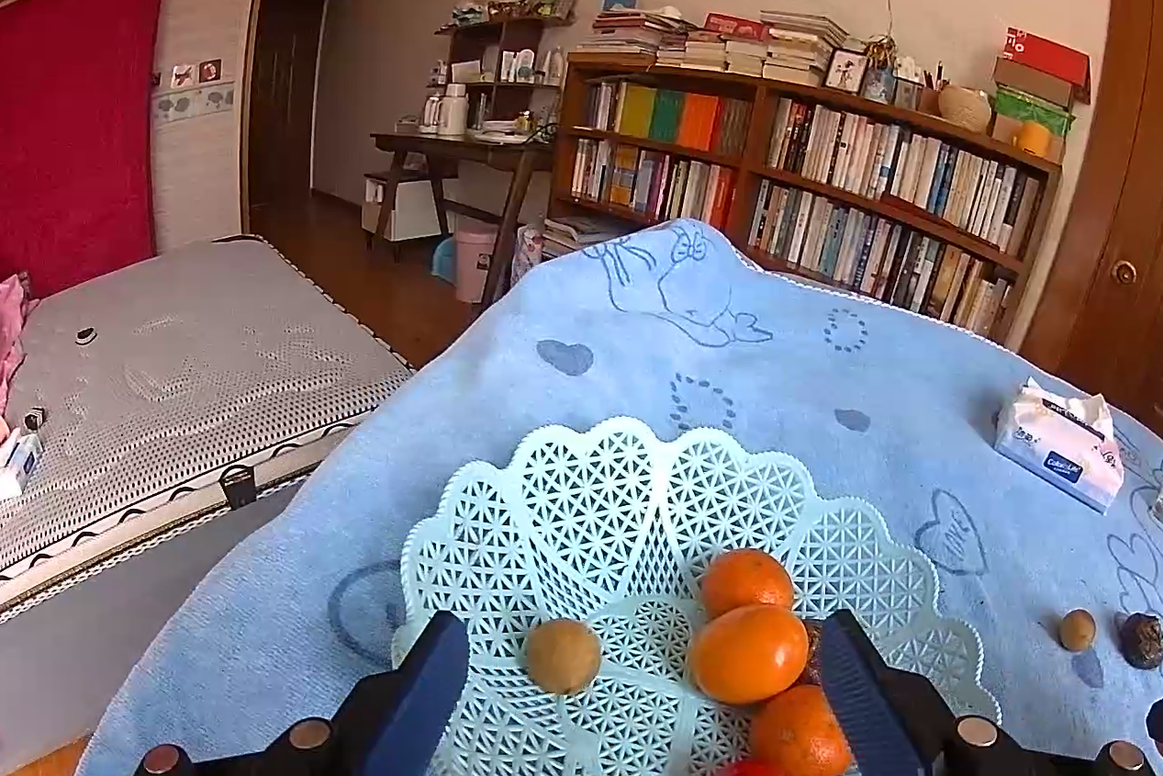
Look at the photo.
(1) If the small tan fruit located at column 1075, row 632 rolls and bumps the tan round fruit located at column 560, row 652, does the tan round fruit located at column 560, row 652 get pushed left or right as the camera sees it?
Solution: Left.
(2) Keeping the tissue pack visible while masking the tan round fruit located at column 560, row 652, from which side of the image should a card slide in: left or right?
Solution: Left.
